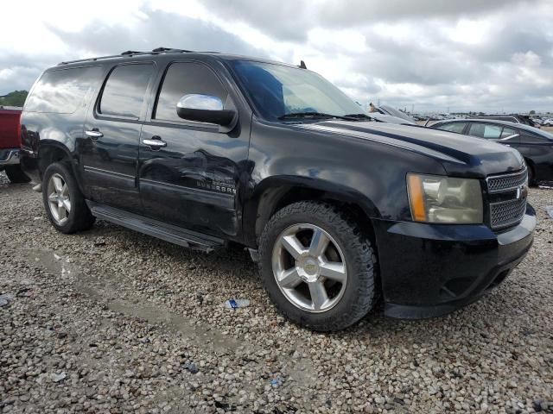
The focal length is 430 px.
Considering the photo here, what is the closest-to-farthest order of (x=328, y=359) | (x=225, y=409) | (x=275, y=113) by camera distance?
(x=225, y=409), (x=328, y=359), (x=275, y=113)

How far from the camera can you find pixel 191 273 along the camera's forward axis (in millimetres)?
3707

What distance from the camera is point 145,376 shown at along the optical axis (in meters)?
2.26

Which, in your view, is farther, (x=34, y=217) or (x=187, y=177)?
(x=34, y=217)

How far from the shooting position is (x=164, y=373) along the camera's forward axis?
229 centimetres

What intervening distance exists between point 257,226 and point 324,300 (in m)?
0.71

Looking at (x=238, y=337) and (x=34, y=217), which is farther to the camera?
(x=34, y=217)

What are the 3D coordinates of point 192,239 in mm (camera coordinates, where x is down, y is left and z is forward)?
(251, 654, 3307)

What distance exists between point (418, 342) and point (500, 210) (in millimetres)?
952

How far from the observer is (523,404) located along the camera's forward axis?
2.13 meters

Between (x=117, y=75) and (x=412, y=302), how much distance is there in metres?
3.32

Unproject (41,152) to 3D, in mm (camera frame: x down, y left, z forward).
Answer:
(-616, 2634, 4785)

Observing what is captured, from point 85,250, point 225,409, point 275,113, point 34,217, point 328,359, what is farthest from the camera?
point 34,217

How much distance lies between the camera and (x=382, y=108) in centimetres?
819

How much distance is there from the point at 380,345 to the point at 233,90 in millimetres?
2011

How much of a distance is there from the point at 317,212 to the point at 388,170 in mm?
501

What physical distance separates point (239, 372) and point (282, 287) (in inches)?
25.7

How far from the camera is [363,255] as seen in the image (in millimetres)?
2443

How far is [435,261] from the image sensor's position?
7.50ft

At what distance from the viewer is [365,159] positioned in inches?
95.2

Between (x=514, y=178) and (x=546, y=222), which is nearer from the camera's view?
(x=514, y=178)

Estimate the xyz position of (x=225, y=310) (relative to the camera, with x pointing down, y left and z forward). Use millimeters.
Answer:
(744, 364, 3070)

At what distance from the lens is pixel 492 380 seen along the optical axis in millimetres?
2312
